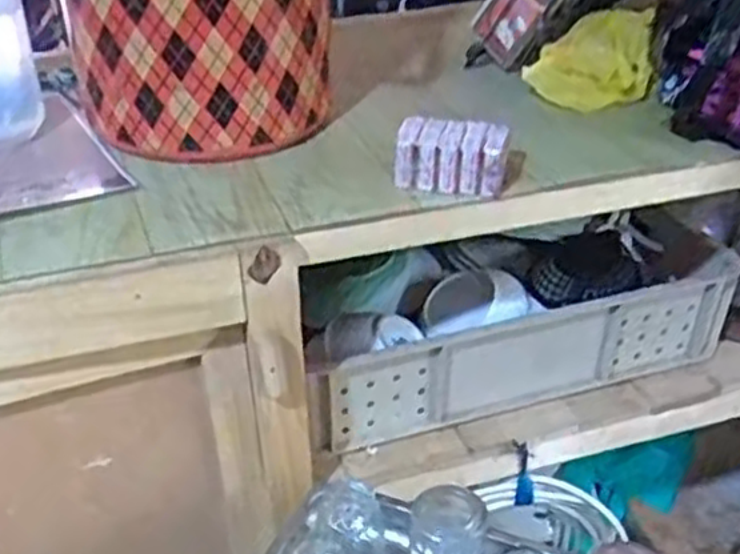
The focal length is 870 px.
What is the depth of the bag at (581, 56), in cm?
98.5
